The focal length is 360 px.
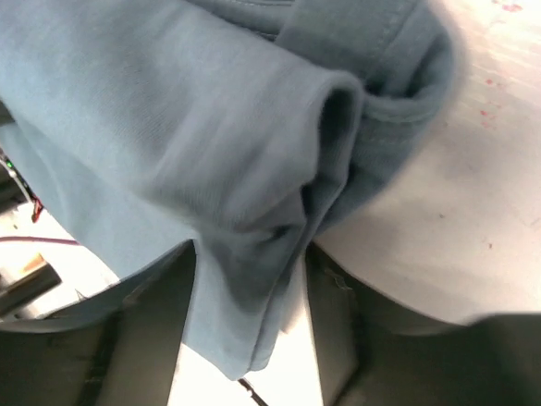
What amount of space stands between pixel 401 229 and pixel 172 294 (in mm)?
72

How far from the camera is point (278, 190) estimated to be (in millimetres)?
79

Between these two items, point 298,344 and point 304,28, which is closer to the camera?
point 304,28

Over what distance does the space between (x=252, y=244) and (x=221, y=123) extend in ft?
0.158

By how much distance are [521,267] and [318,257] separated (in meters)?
0.056

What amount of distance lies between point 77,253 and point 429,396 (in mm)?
683

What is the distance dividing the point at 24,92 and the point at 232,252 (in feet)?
0.261

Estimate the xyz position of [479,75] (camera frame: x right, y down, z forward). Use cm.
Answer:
(4.4, -2.7, 7.7)

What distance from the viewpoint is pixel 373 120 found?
8.4 cm

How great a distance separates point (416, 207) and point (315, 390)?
0.158 meters

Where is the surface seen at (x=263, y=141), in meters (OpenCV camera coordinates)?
(-0.002, -0.013, 0.076)

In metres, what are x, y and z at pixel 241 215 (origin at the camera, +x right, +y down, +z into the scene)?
(-0.006, 0.003, 0.080)

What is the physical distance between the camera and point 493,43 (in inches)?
2.88

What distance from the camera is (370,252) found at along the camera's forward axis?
12.6 cm

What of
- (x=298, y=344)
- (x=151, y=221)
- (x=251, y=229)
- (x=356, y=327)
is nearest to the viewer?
(x=356, y=327)

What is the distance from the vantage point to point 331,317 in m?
0.085

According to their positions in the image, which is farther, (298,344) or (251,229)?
(298,344)

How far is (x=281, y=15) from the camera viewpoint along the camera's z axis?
93mm

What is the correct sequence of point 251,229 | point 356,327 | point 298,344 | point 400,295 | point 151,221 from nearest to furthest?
point 356,327, point 251,229, point 400,295, point 151,221, point 298,344

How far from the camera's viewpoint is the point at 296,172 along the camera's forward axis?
0.076m

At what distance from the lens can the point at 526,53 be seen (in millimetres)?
70

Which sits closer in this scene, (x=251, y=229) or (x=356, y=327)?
(x=356, y=327)

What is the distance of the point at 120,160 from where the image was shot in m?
0.089
